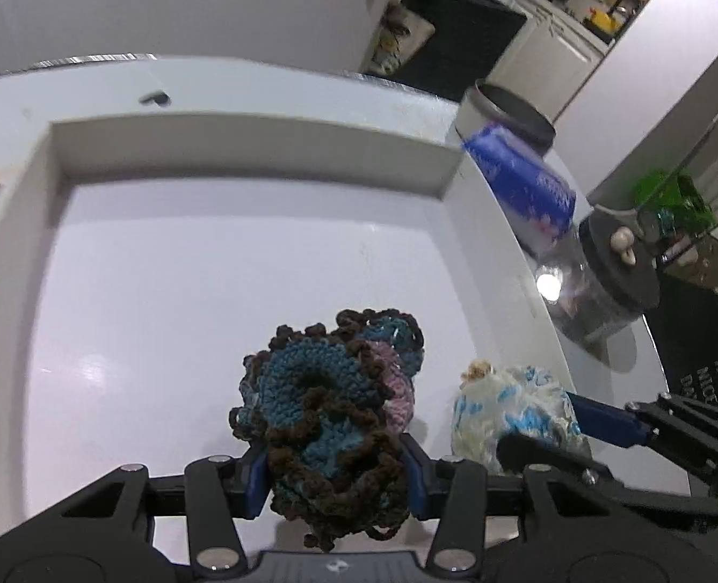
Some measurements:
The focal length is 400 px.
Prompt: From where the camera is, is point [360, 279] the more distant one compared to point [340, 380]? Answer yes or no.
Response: Yes

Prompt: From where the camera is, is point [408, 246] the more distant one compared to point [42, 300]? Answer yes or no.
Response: Yes

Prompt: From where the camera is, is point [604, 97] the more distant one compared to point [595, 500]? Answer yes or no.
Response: Yes

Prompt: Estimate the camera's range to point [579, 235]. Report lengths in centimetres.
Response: 29.3 centimetres

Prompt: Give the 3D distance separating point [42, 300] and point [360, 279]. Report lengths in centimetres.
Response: 20.3 centimetres

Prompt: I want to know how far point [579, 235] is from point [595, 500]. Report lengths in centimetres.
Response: 27.6 centimetres

